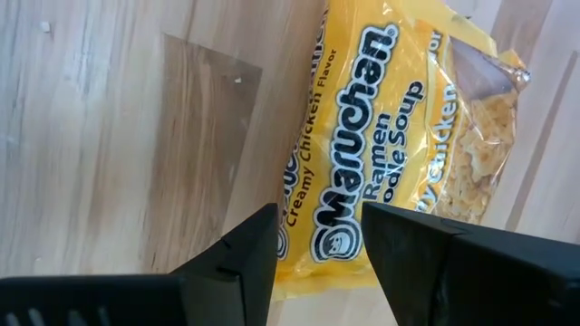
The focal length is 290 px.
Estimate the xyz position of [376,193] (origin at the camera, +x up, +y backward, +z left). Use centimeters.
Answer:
(-1.1, -12.2, -3.5)

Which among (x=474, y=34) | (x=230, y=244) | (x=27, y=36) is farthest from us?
(x=474, y=34)

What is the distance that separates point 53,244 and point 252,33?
0.112 m

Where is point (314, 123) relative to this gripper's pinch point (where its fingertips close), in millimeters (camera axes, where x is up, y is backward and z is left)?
(35, -3, 2)

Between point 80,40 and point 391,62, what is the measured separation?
0.371 feet

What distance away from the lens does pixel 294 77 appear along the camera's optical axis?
0.133 meters

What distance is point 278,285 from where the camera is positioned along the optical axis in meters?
0.119

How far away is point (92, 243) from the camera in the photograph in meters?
0.114

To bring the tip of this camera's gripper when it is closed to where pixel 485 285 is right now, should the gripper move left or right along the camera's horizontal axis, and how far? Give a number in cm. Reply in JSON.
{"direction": "right", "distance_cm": 2.2}

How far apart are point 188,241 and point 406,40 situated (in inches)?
4.94

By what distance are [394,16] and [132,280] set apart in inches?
4.89

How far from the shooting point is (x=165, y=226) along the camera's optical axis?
124 millimetres

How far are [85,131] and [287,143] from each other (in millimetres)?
80

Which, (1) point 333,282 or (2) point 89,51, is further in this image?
(1) point 333,282

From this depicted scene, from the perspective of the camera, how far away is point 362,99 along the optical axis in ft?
0.375

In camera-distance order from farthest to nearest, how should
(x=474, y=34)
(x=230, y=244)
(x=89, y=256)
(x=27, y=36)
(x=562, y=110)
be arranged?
(x=562, y=110), (x=474, y=34), (x=89, y=256), (x=27, y=36), (x=230, y=244)

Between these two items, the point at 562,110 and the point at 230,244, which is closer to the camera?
the point at 230,244

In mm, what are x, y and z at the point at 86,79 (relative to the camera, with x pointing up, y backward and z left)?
(31, -102, 73)

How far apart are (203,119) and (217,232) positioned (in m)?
0.051

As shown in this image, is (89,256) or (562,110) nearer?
(89,256)

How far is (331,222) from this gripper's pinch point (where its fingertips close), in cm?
0.9

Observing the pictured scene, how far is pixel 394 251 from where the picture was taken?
0.079 m

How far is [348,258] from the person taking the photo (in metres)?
0.120

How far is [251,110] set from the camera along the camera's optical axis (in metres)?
0.128

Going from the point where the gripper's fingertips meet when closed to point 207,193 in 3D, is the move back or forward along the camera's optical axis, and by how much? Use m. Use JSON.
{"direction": "forward", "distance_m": 0.019}

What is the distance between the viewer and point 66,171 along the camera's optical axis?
10.6 centimetres

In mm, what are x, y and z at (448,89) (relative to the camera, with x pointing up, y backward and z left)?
(35, -131, -70)
